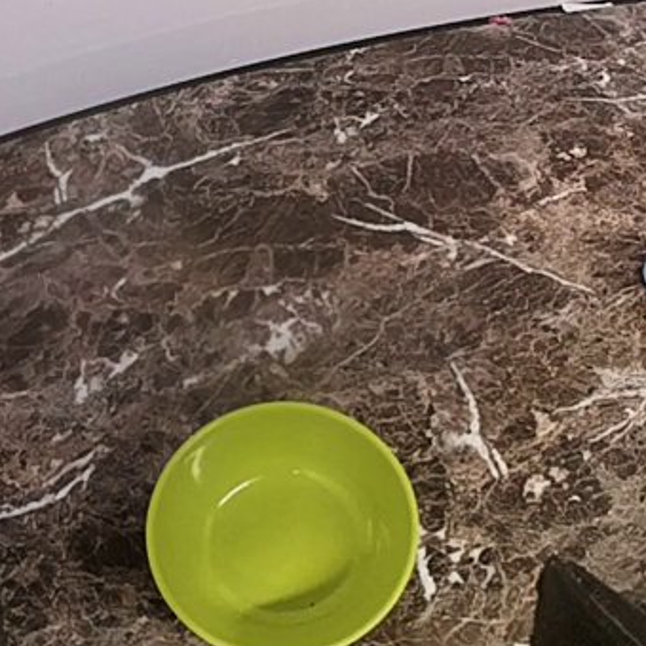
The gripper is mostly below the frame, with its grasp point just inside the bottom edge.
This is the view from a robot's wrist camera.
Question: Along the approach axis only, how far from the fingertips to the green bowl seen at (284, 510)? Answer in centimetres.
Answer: 16

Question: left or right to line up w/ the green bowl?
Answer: right

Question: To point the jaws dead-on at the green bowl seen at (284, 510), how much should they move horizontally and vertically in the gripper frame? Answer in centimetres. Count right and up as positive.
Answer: [1, -14]

